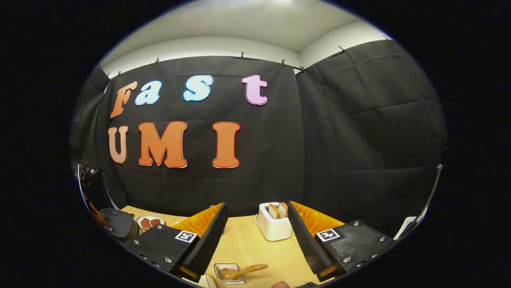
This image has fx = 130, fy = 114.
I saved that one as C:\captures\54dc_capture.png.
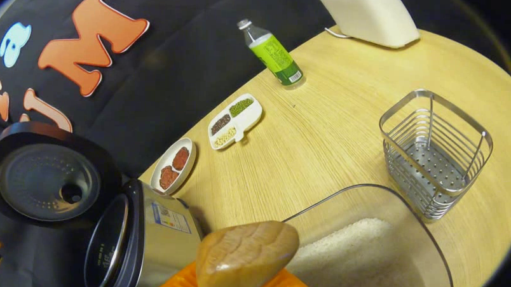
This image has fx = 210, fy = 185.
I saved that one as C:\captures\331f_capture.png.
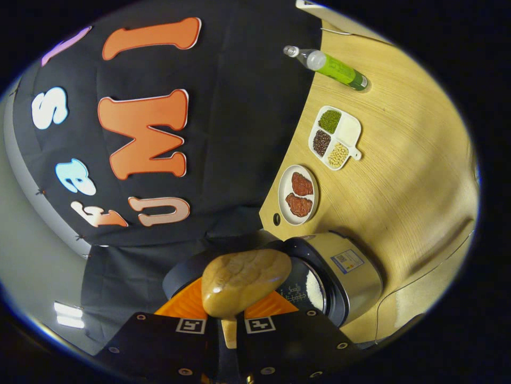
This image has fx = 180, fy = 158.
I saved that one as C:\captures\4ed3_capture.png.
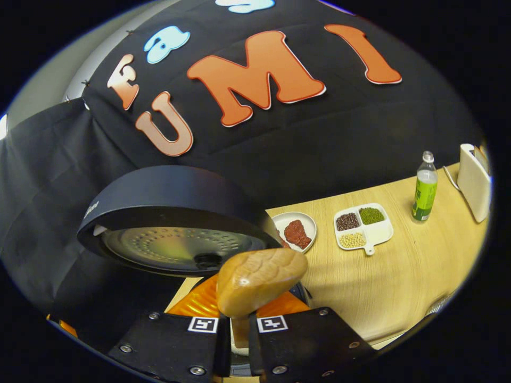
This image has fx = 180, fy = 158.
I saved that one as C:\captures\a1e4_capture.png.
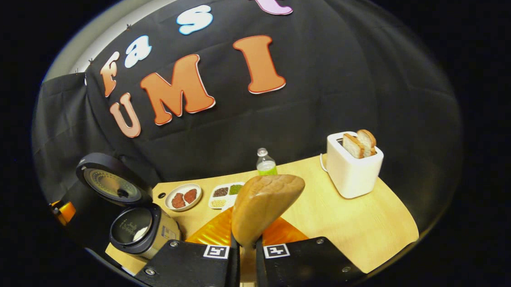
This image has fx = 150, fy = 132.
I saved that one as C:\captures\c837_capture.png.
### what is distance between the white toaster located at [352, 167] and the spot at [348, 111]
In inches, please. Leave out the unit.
16.8

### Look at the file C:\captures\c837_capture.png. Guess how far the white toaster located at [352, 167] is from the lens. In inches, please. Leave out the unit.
11.8

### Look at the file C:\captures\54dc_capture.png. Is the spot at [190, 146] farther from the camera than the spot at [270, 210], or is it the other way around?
spot at [190, 146]

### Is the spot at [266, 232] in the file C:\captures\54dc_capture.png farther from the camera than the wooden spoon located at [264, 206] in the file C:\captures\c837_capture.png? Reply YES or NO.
YES

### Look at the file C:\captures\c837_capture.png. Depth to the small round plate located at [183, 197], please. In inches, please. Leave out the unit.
22.5

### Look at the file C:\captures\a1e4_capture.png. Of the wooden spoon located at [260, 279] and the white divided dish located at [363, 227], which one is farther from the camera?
white divided dish

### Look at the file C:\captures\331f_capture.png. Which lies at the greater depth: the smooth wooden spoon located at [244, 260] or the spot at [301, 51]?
spot at [301, 51]

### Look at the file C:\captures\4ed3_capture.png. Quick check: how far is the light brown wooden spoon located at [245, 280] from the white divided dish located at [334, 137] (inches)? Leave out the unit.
16.8

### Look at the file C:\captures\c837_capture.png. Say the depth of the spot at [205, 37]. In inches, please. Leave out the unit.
18.0

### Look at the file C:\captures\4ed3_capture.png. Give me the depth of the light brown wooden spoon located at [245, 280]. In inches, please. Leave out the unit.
3.0

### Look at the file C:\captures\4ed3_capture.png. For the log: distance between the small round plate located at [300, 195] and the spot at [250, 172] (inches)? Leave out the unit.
9.6

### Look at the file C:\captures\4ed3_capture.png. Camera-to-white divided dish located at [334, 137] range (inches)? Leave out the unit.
15.1

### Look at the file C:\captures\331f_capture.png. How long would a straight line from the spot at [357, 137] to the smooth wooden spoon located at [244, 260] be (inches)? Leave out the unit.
10.6

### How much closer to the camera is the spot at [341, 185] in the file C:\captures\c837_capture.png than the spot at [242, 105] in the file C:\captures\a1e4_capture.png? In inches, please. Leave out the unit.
4.2

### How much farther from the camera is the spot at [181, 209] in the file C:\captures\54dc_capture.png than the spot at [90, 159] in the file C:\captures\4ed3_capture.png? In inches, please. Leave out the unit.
9.3

